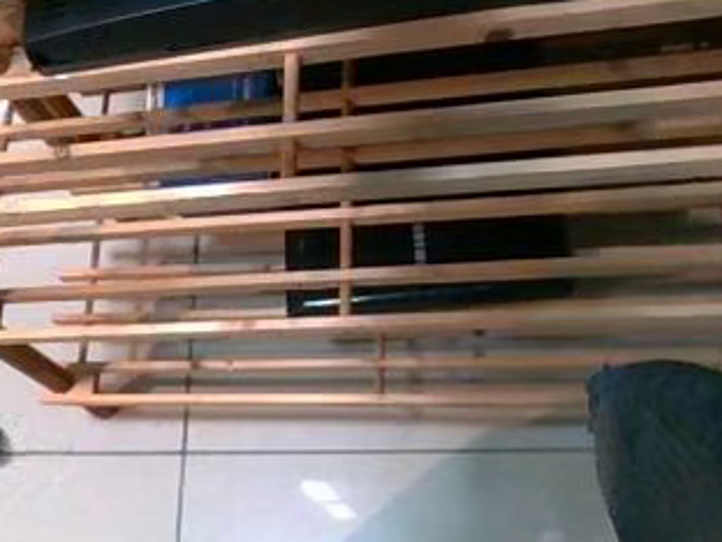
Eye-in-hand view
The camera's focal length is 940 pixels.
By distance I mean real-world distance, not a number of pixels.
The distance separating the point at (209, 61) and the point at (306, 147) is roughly 6 cm.
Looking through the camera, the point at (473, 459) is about 76 cm away.
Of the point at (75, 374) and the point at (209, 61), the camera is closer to the point at (209, 61).
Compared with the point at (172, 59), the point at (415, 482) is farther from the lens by 32 cm.
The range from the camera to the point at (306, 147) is 42 cm.
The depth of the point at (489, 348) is 79 cm.
